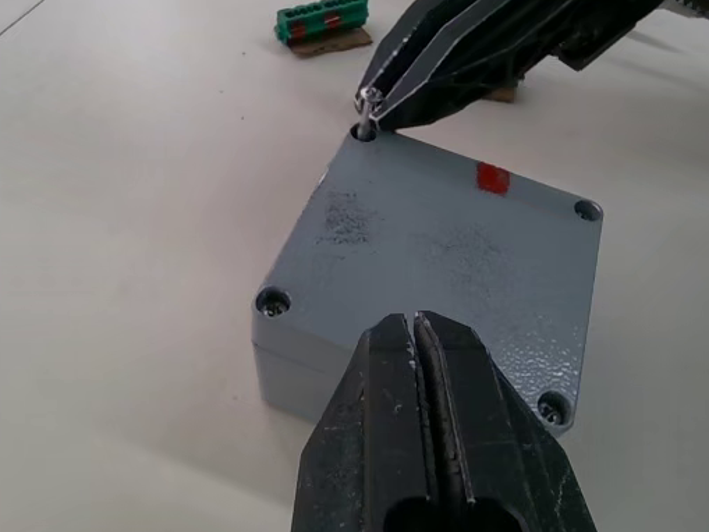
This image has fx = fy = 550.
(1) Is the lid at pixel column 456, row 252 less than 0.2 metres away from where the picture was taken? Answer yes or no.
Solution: yes
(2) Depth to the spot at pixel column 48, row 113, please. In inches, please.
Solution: 8.3 inches
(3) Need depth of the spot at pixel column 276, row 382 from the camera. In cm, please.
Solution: 13.6 centimetres
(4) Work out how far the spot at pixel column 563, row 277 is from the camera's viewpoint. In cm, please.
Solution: 13.2 centimetres
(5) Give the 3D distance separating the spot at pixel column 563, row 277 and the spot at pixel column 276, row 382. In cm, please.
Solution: 7.5 centimetres
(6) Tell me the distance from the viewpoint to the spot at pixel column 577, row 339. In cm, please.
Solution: 12.2 centimetres
